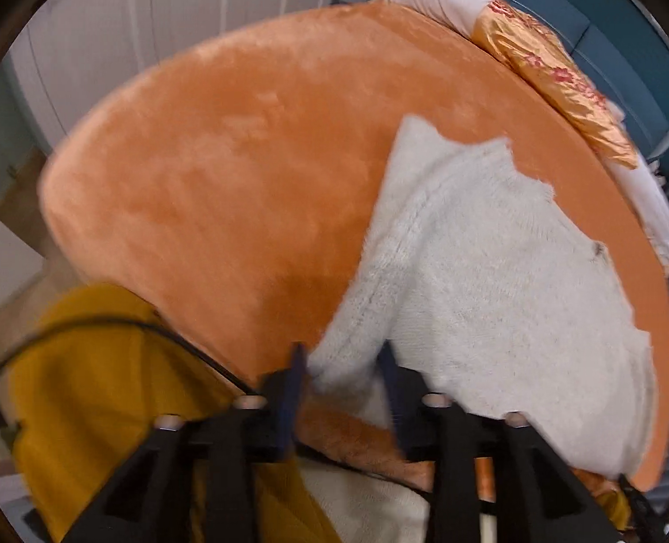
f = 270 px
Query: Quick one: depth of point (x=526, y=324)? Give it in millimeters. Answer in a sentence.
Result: It's about 178 mm away.
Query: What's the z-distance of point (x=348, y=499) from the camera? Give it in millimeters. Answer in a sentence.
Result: It's roughly 120 mm from the lens.
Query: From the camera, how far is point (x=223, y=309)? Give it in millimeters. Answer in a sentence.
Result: It's about 145 mm away.
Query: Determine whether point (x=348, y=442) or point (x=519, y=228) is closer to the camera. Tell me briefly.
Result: Point (x=348, y=442), by the look of it.
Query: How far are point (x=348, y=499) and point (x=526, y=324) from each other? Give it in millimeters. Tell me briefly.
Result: Roughly 183 mm.
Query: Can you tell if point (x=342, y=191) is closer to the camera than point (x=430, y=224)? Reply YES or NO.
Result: NO
